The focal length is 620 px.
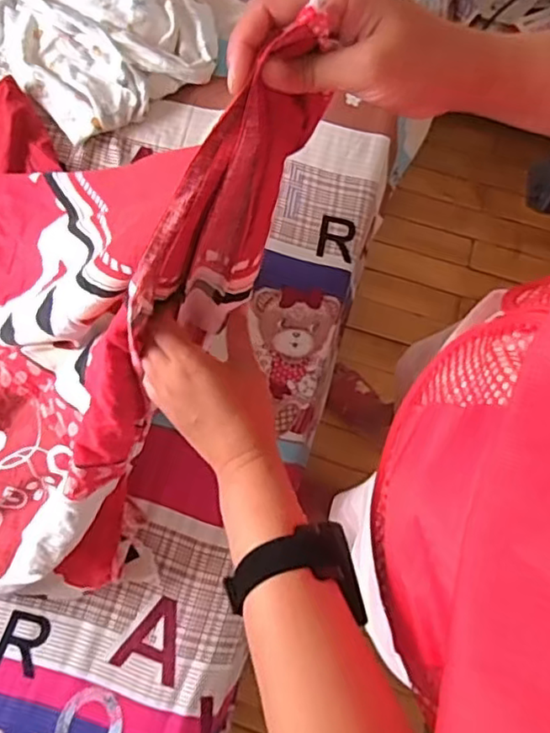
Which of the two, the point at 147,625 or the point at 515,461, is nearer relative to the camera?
the point at 515,461

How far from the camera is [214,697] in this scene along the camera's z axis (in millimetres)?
945

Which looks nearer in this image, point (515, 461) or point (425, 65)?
point (515, 461)

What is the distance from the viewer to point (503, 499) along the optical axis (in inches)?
9.64

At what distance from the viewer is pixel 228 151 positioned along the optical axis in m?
0.326

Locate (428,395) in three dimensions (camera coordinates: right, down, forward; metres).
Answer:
(0.106, 0.013, 0.456)

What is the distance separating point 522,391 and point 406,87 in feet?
0.517

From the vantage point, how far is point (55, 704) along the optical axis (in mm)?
914

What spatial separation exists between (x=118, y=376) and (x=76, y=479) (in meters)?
0.192

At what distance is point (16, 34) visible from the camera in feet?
3.164

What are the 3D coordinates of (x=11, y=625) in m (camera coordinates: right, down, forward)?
(-0.376, 0.348, 0.929)

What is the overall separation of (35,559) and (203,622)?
0.893 ft

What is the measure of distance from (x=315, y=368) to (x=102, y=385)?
0.517 m

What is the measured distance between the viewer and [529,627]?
0.706 ft

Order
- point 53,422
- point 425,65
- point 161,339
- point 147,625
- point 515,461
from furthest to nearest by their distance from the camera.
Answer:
point 147,625
point 53,422
point 161,339
point 425,65
point 515,461

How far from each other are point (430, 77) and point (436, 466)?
0.233m

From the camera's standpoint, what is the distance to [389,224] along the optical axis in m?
1.488

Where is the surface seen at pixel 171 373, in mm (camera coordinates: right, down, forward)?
(-80, -1, 472)

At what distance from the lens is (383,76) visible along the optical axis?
29.4 centimetres

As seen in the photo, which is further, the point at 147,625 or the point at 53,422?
the point at 147,625

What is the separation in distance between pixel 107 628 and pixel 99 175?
627 millimetres

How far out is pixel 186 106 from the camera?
40.60 inches

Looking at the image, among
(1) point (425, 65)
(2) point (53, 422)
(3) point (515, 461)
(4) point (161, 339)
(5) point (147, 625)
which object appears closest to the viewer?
(3) point (515, 461)
